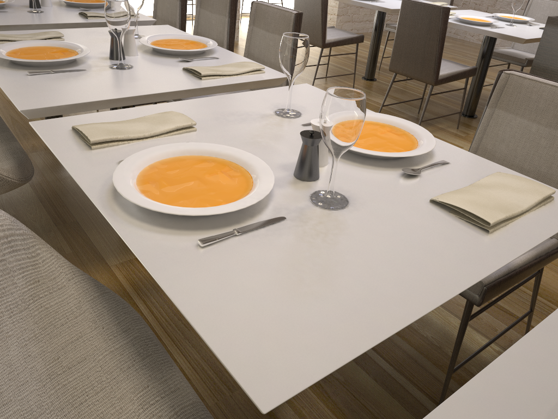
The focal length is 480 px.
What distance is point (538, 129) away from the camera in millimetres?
1508

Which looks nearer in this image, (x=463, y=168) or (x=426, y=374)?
(x=463, y=168)

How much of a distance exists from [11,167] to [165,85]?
531 millimetres

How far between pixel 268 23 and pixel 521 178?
1.66 m

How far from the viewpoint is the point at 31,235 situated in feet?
3.53

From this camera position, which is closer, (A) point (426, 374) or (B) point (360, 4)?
(A) point (426, 374)

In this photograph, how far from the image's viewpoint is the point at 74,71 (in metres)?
1.63

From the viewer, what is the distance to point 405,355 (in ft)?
5.42

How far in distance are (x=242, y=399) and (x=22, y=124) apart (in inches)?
98.0

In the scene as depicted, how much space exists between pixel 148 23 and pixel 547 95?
6.46ft

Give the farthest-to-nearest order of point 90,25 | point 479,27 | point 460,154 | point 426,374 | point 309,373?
point 479,27 > point 90,25 > point 426,374 > point 460,154 > point 309,373

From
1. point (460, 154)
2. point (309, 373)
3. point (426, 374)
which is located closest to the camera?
point (309, 373)

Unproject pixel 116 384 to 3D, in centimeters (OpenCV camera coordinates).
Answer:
(-29, 35, 86)

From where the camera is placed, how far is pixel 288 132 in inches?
51.7

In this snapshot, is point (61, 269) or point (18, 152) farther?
point (18, 152)

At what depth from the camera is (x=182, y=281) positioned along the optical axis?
28.9 inches

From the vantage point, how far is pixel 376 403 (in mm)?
1474

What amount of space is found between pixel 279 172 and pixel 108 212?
1.27ft

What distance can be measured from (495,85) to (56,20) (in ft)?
6.58

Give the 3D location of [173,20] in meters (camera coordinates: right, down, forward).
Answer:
(-0.70, -1.12, 3.20)

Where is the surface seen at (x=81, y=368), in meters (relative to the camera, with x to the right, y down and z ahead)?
(-0.37, 0.33, 0.90)

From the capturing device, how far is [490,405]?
584mm

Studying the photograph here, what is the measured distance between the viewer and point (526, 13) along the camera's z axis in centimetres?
435
